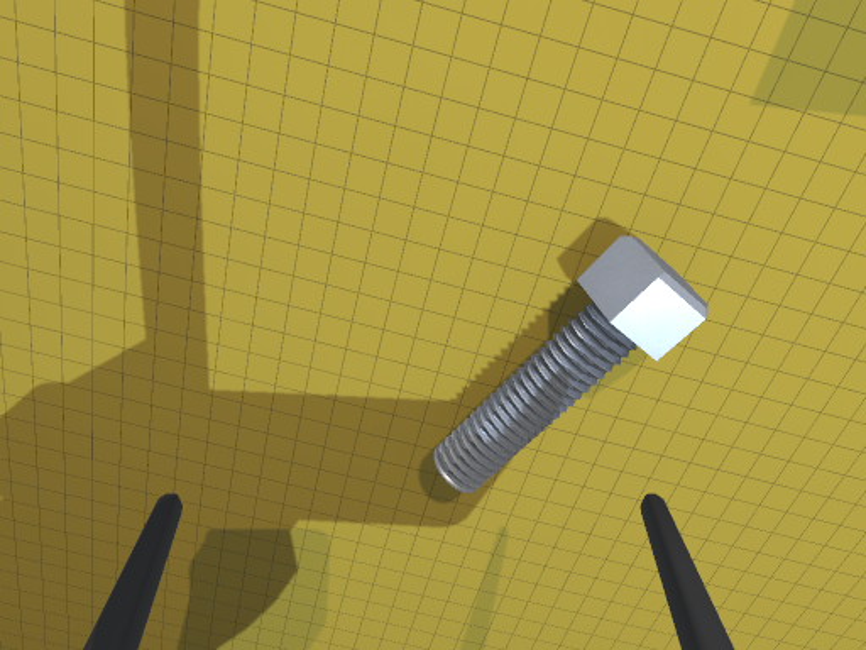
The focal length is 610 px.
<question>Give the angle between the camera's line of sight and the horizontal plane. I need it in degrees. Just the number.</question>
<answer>64</answer>
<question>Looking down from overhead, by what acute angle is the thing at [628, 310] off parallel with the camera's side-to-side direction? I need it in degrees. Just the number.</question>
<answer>51</answer>
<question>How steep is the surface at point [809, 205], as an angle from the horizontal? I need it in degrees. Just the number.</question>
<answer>0</answer>
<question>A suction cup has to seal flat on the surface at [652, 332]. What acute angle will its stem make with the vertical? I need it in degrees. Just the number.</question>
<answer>0</answer>
